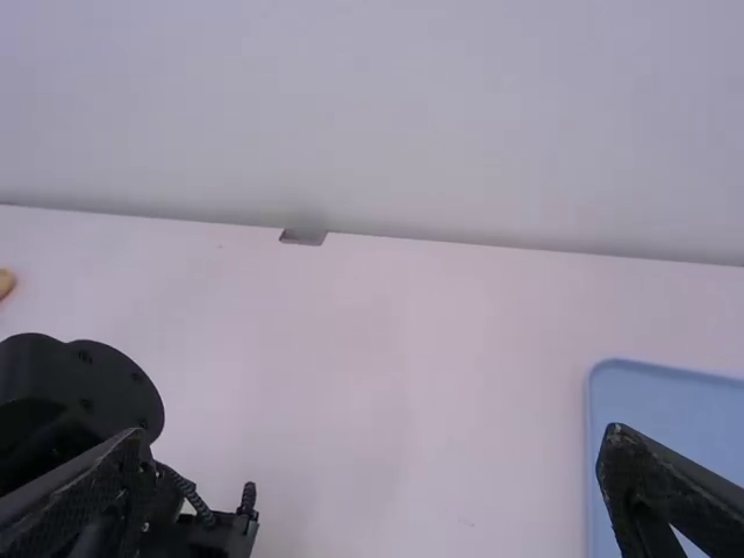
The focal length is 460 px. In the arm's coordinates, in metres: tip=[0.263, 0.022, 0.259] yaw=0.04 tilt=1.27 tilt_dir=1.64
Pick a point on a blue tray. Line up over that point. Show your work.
Blue tray: pixel (691, 412)
Where the gripper would land: below the picture
Offset right in the picture ≈ 0.261 m
Offset up in the picture ≈ 0.173 m
Picture right, in the arm's axes = (cos(yaw), sin(yaw)) = (cos(0.04), sin(0.04)) = (0.999, 0.040)
Picture up, in the arm's axes = (-sin(yaw), cos(yaw)) = (-0.040, 0.999)
Move = offset right × picture right + offset up × picture up = 0.261 × (0.999, 0.040) + 0.173 × (-0.040, 0.999) = (0.254, 0.183) m
Goal = tip + move = (0.263, 0.022) + (0.254, 0.183) = (0.517, 0.205) m
Distance to move = √(0.254² + 0.183²) = 0.313 m
Lined up before moving (within 0.02 m)? 0.313 ≥ 0.02, so no
